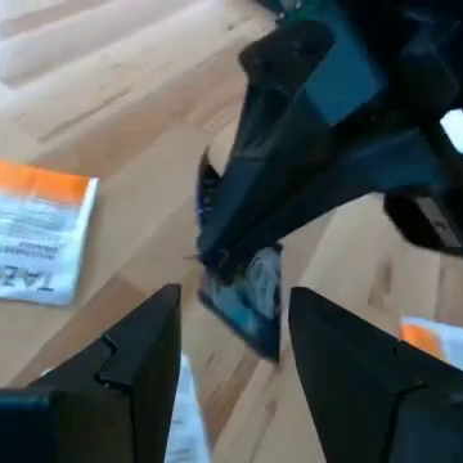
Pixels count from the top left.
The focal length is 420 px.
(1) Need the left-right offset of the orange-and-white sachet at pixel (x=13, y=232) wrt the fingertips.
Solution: Close to 106 mm left.
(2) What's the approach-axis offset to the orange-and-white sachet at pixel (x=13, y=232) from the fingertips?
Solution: 97 mm or so.
